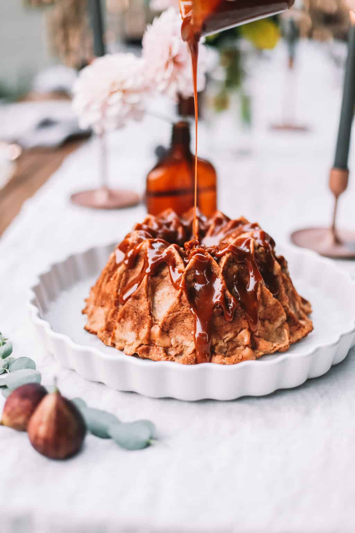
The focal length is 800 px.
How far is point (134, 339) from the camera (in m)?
0.750
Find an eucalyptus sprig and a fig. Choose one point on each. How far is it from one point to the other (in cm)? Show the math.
Eucalyptus sprig: at (117, 428), depth ~ 65.8 cm
Fig: at (56, 427), depth ~ 63.3 cm
Difference in the image plane ~ 4.6 cm
Depth difference = 65.8 - 63.3 = 2.5 cm
Distance = sqrt(difference in the image plane**2 + depth difference**2) = sqrt(4.6**2 + 2.5**2) = 5.2 cm
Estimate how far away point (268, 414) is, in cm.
69.4
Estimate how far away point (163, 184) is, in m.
0.988
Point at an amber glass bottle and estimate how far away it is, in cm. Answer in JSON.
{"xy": [181, 178], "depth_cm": 98.4}
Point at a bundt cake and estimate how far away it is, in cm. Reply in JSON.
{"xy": [197, 293], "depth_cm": 73.8}
